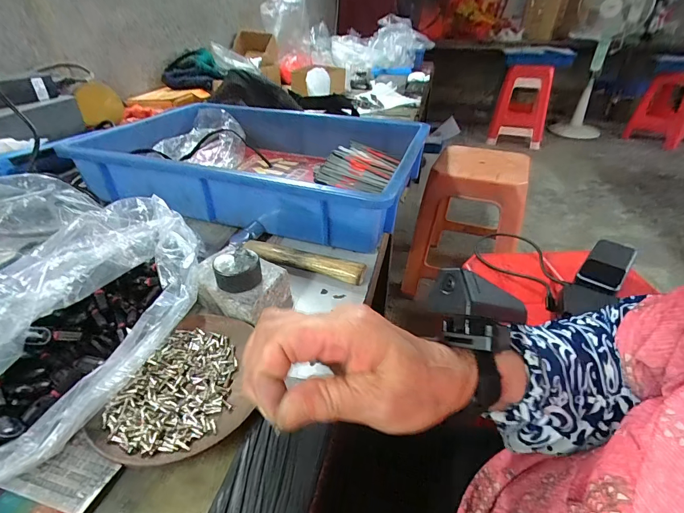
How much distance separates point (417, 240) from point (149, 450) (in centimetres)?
110.7

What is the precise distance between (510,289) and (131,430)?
0.526 metres

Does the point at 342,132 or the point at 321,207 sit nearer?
the point at 321,207

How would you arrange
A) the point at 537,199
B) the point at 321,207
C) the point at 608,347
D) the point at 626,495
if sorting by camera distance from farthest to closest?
1. the point at 537,199
2. the point at 321,207
3. the point at 608,347
4. the point at 626,495

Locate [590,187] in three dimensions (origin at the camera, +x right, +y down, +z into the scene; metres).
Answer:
(1.473, -0.406, 2.157)

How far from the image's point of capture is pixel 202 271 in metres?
0.325

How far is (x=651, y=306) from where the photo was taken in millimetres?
263

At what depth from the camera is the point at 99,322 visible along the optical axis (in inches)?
11.20

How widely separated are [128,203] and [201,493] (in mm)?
245

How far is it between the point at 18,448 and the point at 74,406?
2.9 centimetres

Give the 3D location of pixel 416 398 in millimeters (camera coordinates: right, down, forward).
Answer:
(38, 72, 184)

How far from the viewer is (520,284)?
56.6 cm

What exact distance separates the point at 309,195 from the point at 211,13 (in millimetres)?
929

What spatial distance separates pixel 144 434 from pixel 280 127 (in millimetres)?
528

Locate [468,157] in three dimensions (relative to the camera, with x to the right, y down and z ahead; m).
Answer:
(0.412, -0.322, 1.191)

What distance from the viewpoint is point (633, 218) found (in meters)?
1.842

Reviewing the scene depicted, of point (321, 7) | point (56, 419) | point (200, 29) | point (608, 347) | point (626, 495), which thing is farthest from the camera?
point (321, 7)

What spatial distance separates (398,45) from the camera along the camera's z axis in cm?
147.2

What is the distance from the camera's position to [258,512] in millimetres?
188

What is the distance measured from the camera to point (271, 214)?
0.410 meters

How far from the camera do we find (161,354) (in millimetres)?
264

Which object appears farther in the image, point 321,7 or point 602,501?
point 321,7
